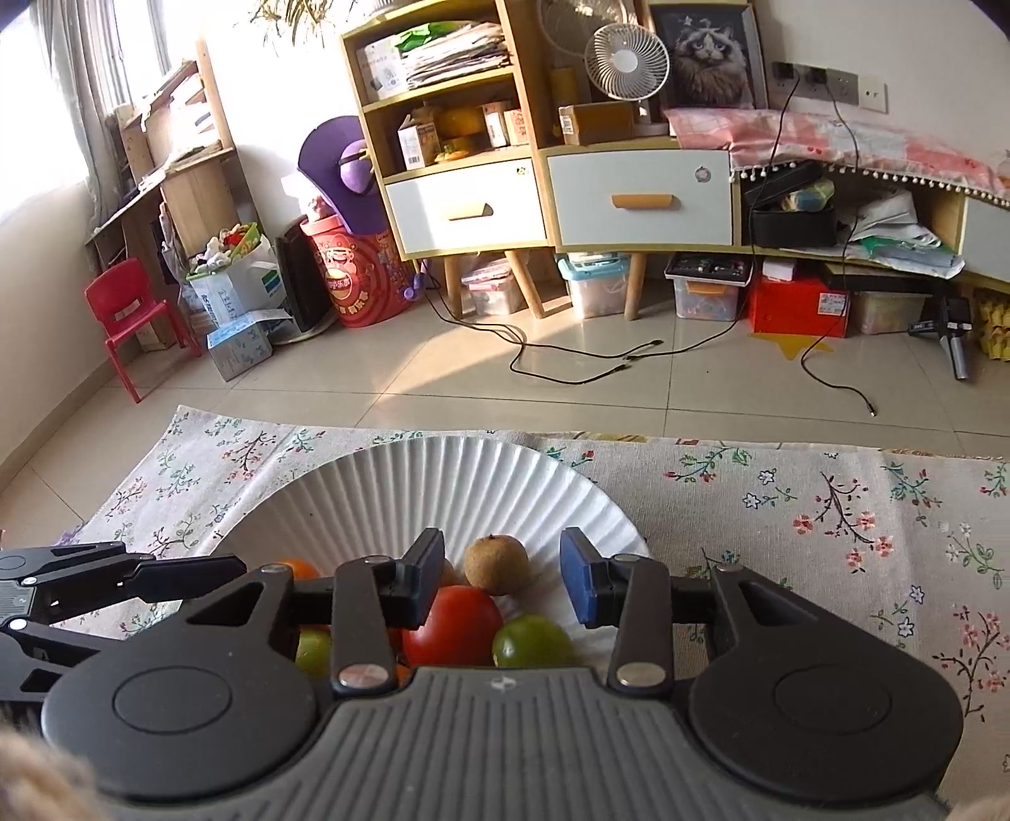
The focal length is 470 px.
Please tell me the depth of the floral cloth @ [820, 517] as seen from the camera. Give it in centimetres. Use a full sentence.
The camera sees the floral cloth @ [820, 517] at a depth of 18.3 centimetres.
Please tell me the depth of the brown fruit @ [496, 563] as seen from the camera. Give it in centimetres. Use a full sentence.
The camera sees the brown fruit @ [496, 563] at a depth of 16.7 centimetres.
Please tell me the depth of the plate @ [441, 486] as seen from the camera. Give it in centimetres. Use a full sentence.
The camera sees the plate @ [441, 486] at a depth of 21.7 centimetres.
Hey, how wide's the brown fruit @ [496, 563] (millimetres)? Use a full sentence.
To fit around the brown fruit @ [496, 563], the fingers should spread 25 millimetres.
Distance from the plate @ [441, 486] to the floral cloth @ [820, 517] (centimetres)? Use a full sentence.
The 3D distance between the floral cloth @ [820, 517] and the plate @ [441, 486] comes to 18.3 centimetres.
